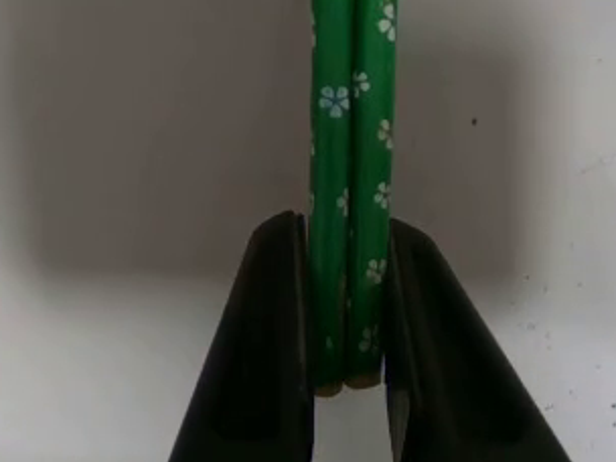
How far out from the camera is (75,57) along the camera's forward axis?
0.418 ft

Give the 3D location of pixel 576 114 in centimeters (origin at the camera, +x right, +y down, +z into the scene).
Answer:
(5.3, -2.3, 13.2)

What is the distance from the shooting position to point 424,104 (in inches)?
5.06

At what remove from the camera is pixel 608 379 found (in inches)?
5.76

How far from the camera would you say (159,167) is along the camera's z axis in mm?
134

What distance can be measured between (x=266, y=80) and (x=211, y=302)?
48mm

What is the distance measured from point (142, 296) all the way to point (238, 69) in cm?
5.2

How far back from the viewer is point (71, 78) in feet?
0.421

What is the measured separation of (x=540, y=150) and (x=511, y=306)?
33 millimetres

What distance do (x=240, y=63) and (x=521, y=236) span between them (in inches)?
2.63

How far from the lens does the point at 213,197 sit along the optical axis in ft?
0.445

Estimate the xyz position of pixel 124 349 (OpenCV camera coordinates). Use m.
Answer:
(-0.040, 0.026, 0.143)

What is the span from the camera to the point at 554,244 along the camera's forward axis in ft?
0.455

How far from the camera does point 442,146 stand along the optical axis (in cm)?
13.1

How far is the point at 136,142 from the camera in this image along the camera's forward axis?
132mm

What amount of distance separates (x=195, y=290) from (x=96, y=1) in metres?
0.060

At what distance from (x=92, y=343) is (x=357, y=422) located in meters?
0.060

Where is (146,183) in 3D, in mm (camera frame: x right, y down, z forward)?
(-33, -10, 135)
